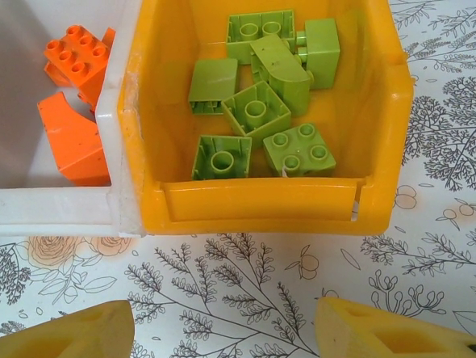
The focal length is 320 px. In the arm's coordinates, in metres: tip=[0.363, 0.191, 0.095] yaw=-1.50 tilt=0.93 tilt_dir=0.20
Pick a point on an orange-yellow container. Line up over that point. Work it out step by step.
Orange-yellow container: at (262, 203)
Going straight down, the gripper lands at: (250, 332)
Error right in the picture ≈ 0.013 m
Error up in the picture ≈ 0.052 m
Picture right, in the arm's axes = (cos(yaw), sin(yaw)) = (cos(-1.50), sin(-1.50)) = (0.071, -0.997)
Picture up, in the arm's axes = (-sin(yaw), cos(yaw)) = (0.997, 0.071)
Move = error right × picture right + error up × picture up = 0.013 × (0.071, -0.997) + 0.052 × (0.997, 0.071) = (0.053, -0.009) m
Goal = tip + move = (0.363, 0.191) + (0.053, -0.009) = (0.416, 0.182) m
Length of the move = √(0.053² + (-0.009)²) = 0.054 m
Lined up already (within 0.02 m)? 0.054 ≥ 0.02, so no
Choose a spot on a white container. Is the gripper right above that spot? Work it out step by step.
White container: at (33, 206)
Going straight down, the gripper lands at: (250, 332)
Error right in the picture ≈ -0.109 m
Error up in the picture ≈ 0.063 m
Picture right, in the arm's axes = (cos(yaw), sin(yaw)) = (cos(-1.50), sin(-1.50)) = (0.071, -0.997)
Picture up, in the arm's axes = (-sin(yaw), cos(yaw)) = (0.997, 0.071)
Move = error right × picture right + error up × picture up = -0.109 × (0.071, -0.997) + 0.063 × (0.997, 0.071) = (0.055, 0.113) m
Goal = tip + move = (0.363, 0.191) + (0.055, 0.113) = (0.418, 0.304) m
Length of the move = √(0.055² + 0.113²) = 0.126 m
Lined up (within 0.02 m)? 0.126 ≥ 0.02, so no
